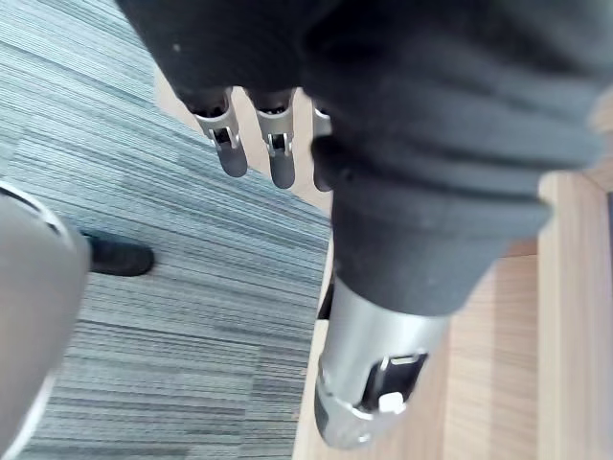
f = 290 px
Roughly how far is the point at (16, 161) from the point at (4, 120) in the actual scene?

Approx. 2.8 inches

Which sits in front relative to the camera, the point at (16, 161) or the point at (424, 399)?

The point at (16, 161)

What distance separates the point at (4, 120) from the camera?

Approx. 18.3 inches

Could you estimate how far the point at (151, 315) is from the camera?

Approx. 20.6 inches

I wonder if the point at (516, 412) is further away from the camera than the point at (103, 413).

Yes

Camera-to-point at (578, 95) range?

Approx. 1.6 inches

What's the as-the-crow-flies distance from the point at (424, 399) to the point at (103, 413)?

Approx. 25.5 inches

